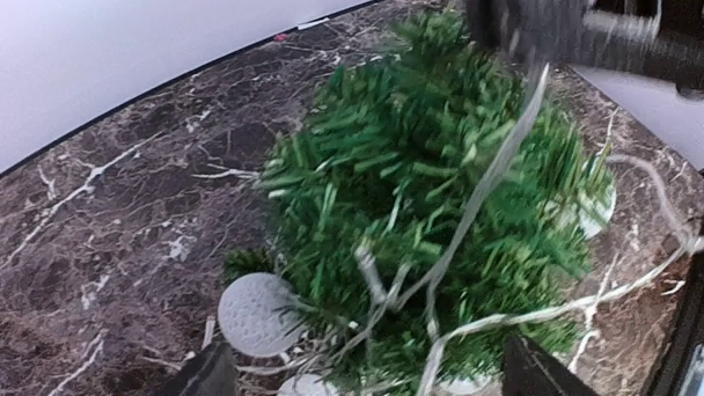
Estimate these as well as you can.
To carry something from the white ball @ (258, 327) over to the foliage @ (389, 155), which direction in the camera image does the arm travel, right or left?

right

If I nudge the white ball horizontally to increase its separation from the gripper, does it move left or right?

left

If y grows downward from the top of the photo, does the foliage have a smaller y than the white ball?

yes

